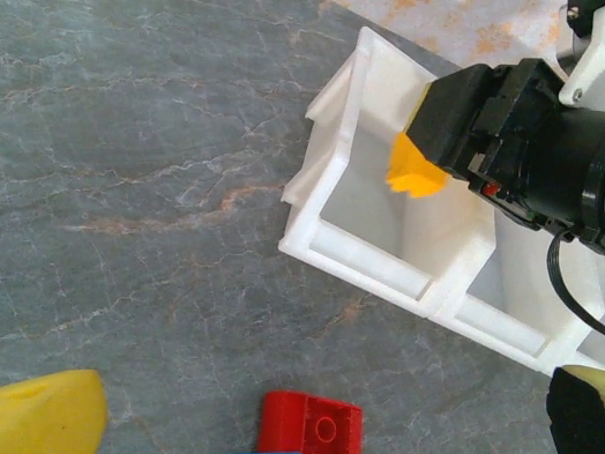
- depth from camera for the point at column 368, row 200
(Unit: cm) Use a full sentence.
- The camera depth at the point at column 368, row 200 is 37.3 cm.
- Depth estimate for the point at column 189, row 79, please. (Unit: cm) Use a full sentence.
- The range from the camera to the point at column 189, row 79 is 33.5 cm.
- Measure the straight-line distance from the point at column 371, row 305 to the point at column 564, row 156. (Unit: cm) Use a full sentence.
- Measured in 3D, the distance from the point at column 371, row 305 to the point at column 564, row 156 is 17.0 cm.
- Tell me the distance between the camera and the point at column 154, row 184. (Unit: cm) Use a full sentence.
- The distance between the lens and the point at column 154, row 184 is 28.4 cm.
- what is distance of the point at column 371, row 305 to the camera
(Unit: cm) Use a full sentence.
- The point at column 371, row 305 is at a depth of 33.0 cm.
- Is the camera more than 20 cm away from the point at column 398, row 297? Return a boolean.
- true
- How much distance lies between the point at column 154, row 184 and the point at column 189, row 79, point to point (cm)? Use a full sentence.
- The point at column 189, row 79 lies at a distance from the point at column 154, row 184 of about 9.7 cm.
